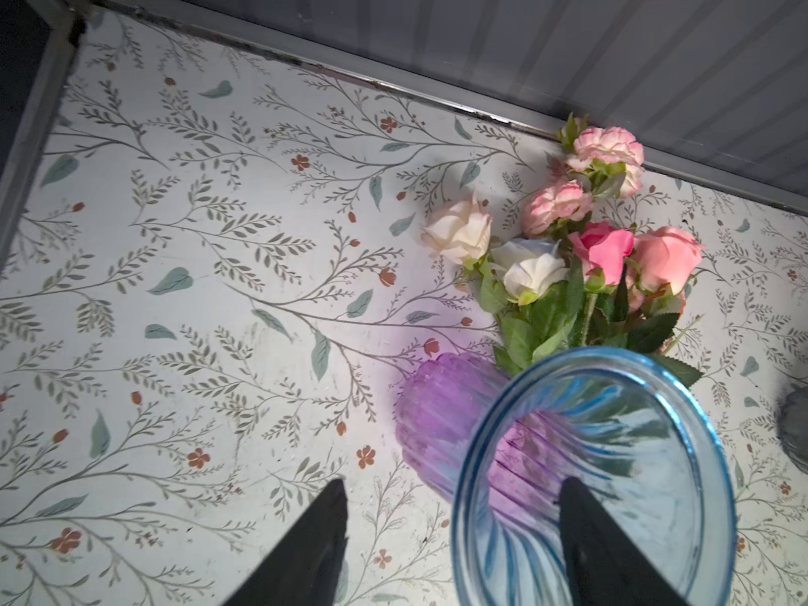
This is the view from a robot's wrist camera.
(1) If something struck the pink bloom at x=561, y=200 on its left as seen in the photo, would the pink bloom move toward the edge or the middle of the frame?
Solution: the edge
(2) In 'the vase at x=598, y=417 is ___ the camera than the pink bloom', which phrase, closer to or farther from, would make the sentence right?
Solution: closer to
(3) To reach the pink bloom from the image centre, should the gripper move towards or away from the image's right edge?
Solution: towards
